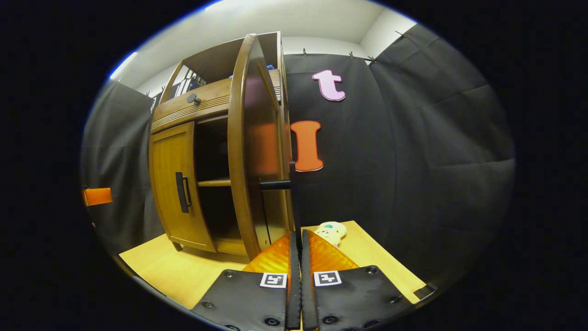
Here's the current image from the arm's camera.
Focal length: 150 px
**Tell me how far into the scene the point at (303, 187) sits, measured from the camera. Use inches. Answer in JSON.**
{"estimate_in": 35.3}

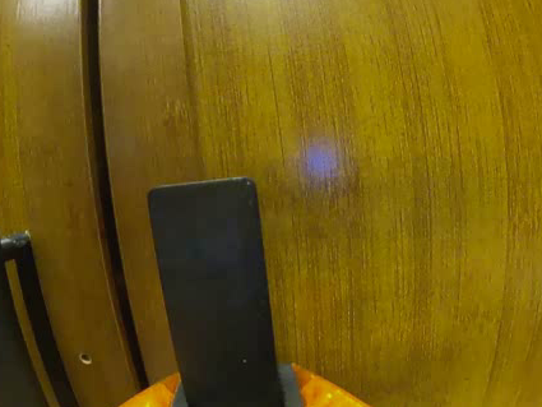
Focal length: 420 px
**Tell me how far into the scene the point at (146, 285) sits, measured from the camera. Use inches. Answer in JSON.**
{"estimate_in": 5.7}

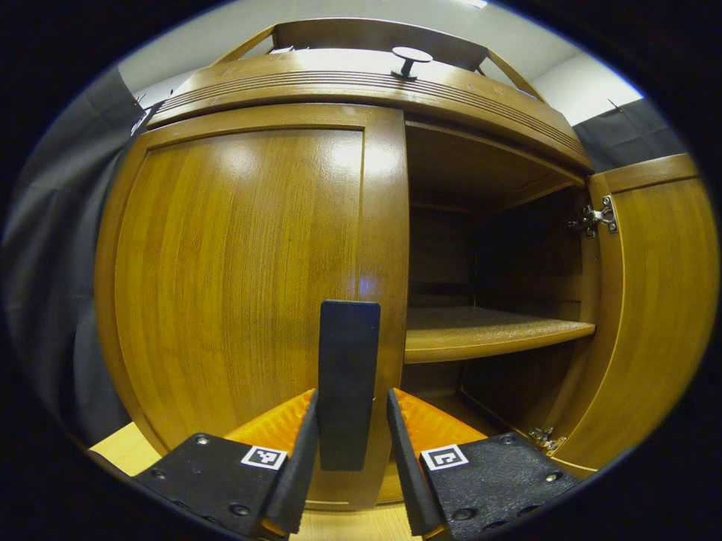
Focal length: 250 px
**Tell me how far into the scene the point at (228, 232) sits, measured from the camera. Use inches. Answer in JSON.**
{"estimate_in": 5.9}

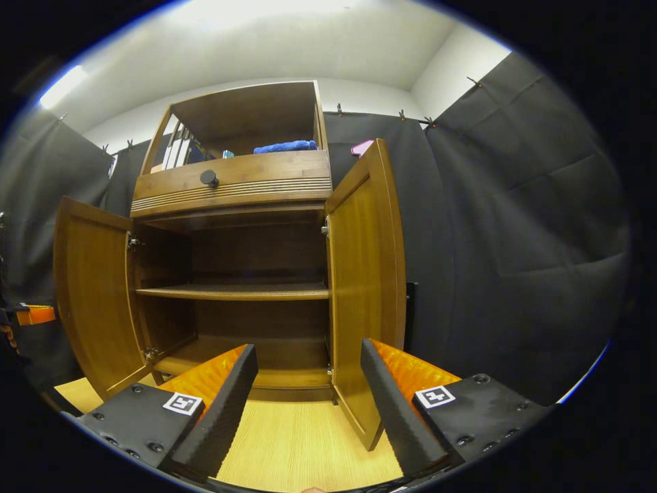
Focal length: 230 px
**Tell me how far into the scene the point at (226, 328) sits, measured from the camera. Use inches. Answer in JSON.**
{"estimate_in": 30.8}

